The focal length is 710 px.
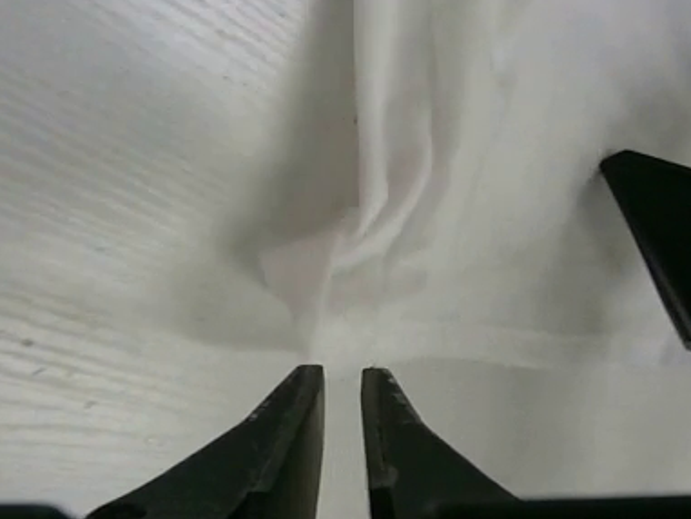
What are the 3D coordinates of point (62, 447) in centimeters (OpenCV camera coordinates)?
(-7.6, 5.1, 18.9)

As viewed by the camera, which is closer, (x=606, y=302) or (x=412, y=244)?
(x=412, y=244)

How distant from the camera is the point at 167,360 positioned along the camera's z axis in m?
0.200

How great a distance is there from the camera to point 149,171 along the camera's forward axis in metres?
0.178

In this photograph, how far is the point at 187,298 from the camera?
197mm

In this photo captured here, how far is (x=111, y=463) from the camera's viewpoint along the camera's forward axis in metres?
0.200

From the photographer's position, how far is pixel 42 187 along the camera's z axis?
164 millimetres

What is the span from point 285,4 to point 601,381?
0.888ft

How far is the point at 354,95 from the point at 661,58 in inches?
6.34

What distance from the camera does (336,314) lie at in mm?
233

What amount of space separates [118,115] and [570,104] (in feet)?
0.569

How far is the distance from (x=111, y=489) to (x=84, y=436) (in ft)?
0.071

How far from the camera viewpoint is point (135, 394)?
0.646ft

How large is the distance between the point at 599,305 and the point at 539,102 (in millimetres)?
123

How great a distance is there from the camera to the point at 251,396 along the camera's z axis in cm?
22.3

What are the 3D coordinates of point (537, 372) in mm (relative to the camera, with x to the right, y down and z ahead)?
(90, 53, 325)

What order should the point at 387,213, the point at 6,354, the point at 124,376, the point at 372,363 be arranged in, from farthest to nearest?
the point at 372,363 → the point at 387,213 → the point at 124,376 → the point at 6,354

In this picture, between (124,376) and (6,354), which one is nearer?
(6,354)

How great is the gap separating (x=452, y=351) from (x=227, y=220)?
0.121 metres

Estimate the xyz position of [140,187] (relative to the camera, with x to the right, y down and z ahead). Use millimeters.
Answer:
(-51, -18, 178)

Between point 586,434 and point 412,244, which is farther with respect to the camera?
point 586,434

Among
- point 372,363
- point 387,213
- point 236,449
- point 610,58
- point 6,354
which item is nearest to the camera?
point 236,449

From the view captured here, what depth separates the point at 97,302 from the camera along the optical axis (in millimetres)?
181
